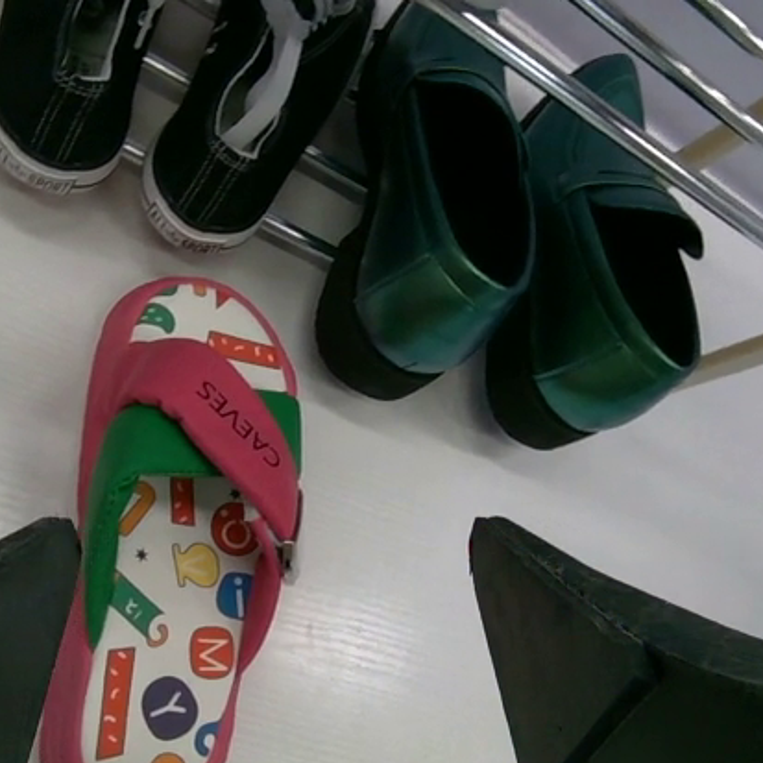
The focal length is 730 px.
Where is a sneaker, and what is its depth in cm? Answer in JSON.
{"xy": [272, 74], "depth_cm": 32.5}
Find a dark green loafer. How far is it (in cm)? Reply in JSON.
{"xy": [597, 342], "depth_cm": 37.7}
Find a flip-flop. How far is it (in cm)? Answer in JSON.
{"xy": [191, 438], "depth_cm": 29.0}
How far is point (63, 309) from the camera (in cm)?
36.1
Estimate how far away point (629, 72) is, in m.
0.491
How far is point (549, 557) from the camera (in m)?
0.115
